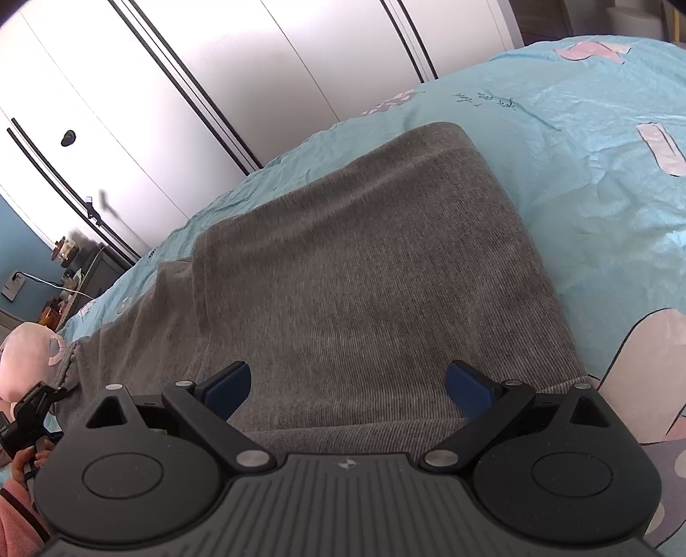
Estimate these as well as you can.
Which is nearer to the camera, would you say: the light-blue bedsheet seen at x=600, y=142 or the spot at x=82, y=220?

Should be the light-blue bedsheet seen at x=600, y=142.

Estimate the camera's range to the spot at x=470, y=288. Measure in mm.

The camera is 163 mm from the spot at x=470, y=288.

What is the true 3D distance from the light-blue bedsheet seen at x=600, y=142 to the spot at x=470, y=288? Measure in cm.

20.4 cm or so.

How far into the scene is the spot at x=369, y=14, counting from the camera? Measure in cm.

It's about 86.6 cm away.

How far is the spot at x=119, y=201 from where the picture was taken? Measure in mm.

1228 mm, roughly.

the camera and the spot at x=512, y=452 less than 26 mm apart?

no

